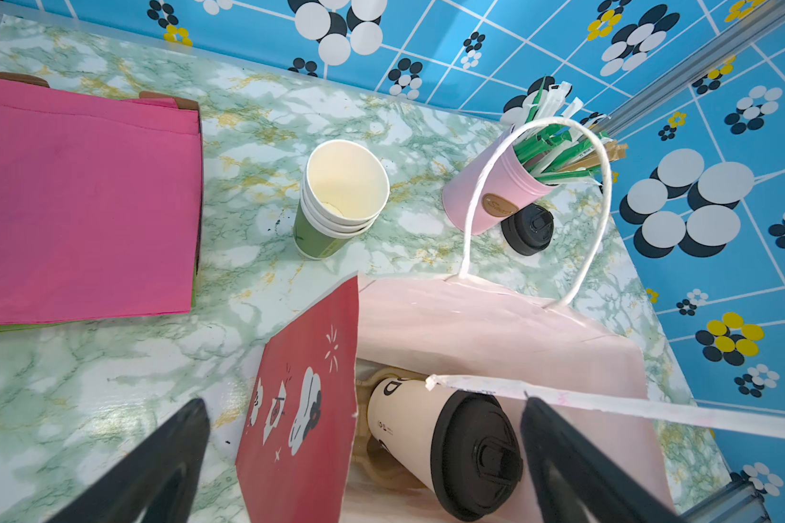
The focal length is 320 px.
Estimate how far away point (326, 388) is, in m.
0.155
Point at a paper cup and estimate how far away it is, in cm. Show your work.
Pixel: (348, 187)
Opposite edges: (308, 161), (384, 206)
Apparent size = sqrt((384 - 308)**2 + (206 - 161)**2) = 88 px
Actual size ~ 9.0 cm
Distance from the camera = focal length * actual size / apparent size = 320 * 9.0 / 88 = 32.7 cm
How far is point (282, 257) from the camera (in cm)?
41.8
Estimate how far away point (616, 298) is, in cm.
65.7
